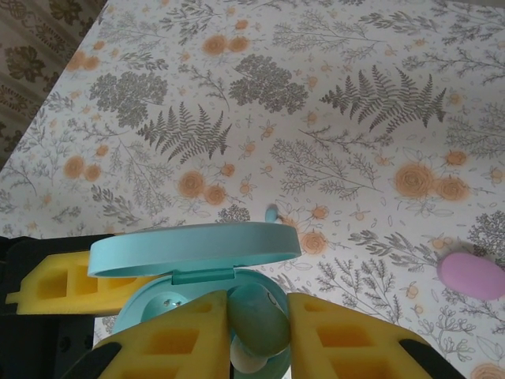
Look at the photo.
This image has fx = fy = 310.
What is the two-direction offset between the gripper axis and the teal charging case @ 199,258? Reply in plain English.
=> Roughly 1.4 cm to the left and 2.7 cm up.
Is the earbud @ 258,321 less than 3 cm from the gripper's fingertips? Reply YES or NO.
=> YES
